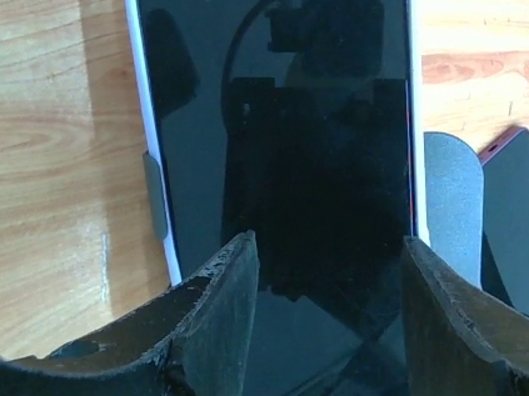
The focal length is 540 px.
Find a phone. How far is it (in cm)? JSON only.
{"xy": [278, 53], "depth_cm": 14.2}
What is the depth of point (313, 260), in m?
0.16
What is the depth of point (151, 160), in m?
0.15
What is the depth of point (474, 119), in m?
0.29
